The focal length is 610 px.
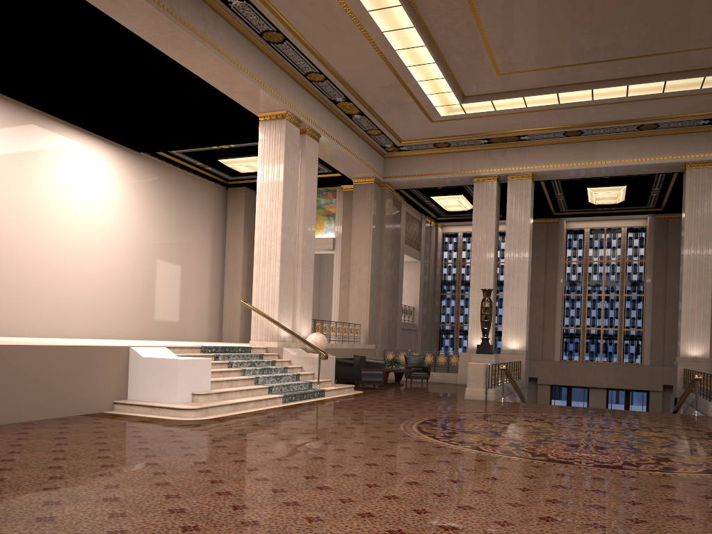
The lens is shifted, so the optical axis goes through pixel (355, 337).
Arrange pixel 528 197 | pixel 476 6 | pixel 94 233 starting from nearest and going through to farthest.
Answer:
pixel 476 6 < pixel 94 233 < pixel 528 197

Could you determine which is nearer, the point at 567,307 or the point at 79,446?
the point at 79,446

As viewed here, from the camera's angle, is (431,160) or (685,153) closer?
(685,153)

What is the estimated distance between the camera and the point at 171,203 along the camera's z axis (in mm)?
18933

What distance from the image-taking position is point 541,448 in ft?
23.8

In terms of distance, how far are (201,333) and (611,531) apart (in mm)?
17980

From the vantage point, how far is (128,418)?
8.40m

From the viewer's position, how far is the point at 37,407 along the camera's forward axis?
7874 millimetres

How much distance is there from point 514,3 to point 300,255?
7.02 meters

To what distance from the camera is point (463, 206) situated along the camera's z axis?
22.6m

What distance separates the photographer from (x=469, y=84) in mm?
14691

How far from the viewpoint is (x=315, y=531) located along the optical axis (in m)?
3.74

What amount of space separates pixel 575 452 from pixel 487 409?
4.32 m

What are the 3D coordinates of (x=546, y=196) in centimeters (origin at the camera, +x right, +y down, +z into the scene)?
(660, -489, 2125)

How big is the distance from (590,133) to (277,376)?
1157 centimetres

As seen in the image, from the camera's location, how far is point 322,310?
94.6 feet

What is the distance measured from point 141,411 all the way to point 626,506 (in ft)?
22.0

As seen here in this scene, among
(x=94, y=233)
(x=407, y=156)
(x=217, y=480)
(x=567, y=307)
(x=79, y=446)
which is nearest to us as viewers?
(x=217, y=480)

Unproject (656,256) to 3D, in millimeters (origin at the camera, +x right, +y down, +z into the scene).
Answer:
(11254, -3035, 22926)

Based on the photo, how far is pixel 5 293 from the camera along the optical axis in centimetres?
1384

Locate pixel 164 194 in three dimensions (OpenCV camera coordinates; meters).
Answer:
(-5.83, -4.35, 18.63)

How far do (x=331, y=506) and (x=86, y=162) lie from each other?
14534 mm
